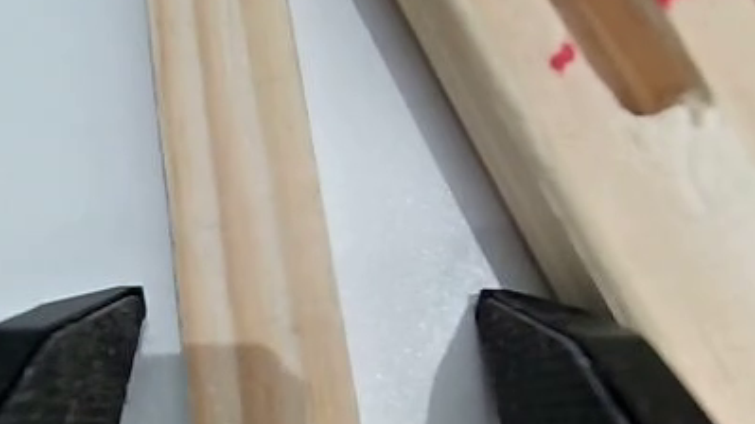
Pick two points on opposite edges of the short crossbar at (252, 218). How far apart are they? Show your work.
True size ≈ 2.6 cm
Edges: (171, 231), (323, 208)
Apparent size = √((323 - 171)² + (231 - 208)²) = 154 px
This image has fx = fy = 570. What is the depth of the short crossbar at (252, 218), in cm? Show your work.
Depth = focal length · true size / apparent size = 570 · 2.6 / 154 = 9.6 cm
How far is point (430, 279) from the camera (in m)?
0.104
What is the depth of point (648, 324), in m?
0.083
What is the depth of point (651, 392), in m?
0.061
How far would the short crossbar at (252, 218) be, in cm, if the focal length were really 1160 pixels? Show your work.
Depth = focal length · true size / apparent size = 1160 · 2.6 / 154 = 19.6 cm
